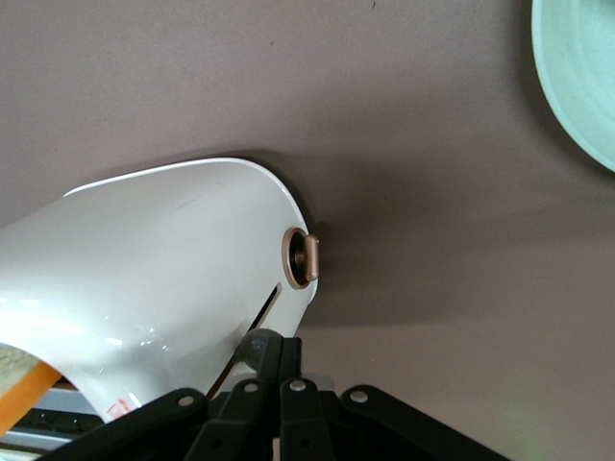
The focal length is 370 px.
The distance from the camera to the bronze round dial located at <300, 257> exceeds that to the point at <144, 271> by 8.7 cm.
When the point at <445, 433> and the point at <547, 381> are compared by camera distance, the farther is the point at <547, 381>.
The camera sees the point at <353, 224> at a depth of 26.2 cm.
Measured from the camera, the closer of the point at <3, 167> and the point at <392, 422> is the point at <392, 422>.
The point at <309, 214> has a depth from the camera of 26.8 cm.
